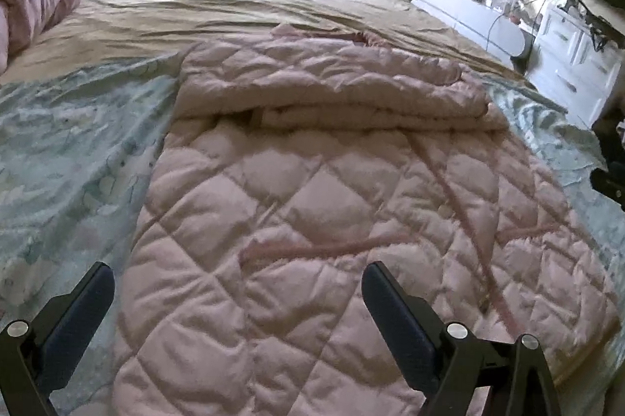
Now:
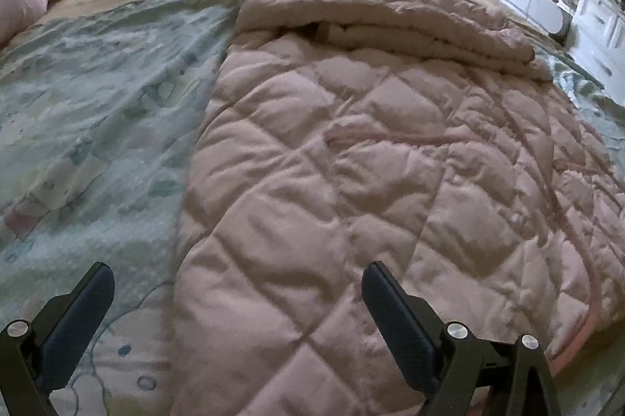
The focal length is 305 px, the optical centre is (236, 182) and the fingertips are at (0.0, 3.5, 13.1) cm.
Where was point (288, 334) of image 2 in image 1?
out of view
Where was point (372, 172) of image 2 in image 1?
[278, 297]
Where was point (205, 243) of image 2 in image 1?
[131, 364]
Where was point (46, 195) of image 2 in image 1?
[7, 292]
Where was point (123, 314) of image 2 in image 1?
[79, 406]
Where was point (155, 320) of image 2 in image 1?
[103, 412]
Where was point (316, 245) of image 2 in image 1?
[219, 370]
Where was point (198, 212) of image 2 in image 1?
[126, 334]
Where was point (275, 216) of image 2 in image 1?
[186, 344]
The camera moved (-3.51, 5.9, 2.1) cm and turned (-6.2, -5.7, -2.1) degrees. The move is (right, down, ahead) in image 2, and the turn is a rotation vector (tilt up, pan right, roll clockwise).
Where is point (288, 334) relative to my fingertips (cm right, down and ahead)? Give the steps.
In image 1: out of view, so can't triangulate
Depth by eye ≈ 11.3 cm
Right of the camera ≈ 2.1 cm
Down from the camera ≈ 6.3 cm
Offset = (right, down, depth) - fingertips = (2.1, 6.3, 11.3) - (0.0, 3.5, 13.1) = (2.1, 2.8, -1.8) cm
Is that point where the fingertips would close? no
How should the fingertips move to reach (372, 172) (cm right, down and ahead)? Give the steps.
In image 1: (278, 297)
Lens distortion: too large to triangulate
Depth by eye ≈ 16.4 cm
Right of the camera ≈ 7.9 cm
Down from the camera ≈ -0.6 cm
Offset = (right, down, depth) - fingertips = (7.9, -0.6, 16.4) - (0.0, 3.5, 13.1) = (7.9, -4.1, 3.3) cm
Is that point where the fingertips would close? no
